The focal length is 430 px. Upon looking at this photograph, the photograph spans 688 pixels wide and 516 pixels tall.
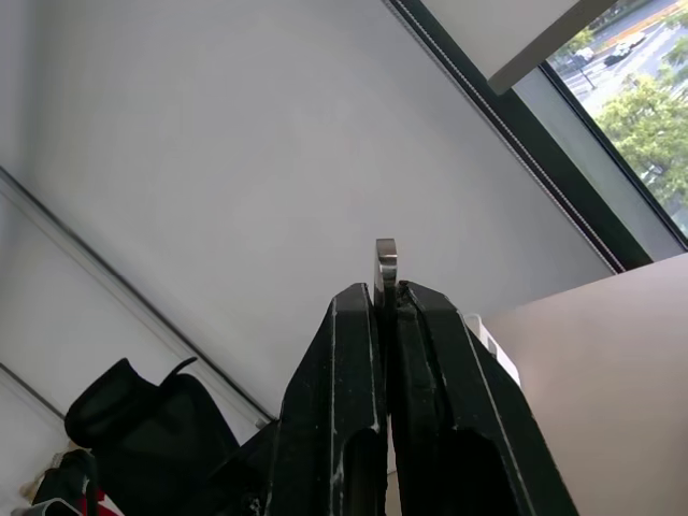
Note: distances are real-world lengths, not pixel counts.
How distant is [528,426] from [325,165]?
828 millimetres

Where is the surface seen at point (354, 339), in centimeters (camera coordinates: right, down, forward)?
(0.3, 1.3, 7.1)

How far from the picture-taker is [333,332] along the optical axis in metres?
0.07

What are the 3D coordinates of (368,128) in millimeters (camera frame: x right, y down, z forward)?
(60, -249, 804)

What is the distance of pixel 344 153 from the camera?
83.5 centimetres

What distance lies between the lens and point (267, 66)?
0.82 m

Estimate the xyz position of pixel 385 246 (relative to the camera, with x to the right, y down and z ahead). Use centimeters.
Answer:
(1.0, -0.3, 8.7)

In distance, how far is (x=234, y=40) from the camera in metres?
0.82

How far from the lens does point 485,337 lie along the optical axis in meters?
0.42

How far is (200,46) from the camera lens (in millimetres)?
843

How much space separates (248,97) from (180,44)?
0.18 m

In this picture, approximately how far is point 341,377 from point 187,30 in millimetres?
951

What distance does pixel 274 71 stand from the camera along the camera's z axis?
0.82m

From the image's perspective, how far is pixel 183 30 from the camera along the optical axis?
33.02 inches

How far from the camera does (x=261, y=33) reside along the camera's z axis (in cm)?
79.8

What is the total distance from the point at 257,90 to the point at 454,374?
873 millimetres
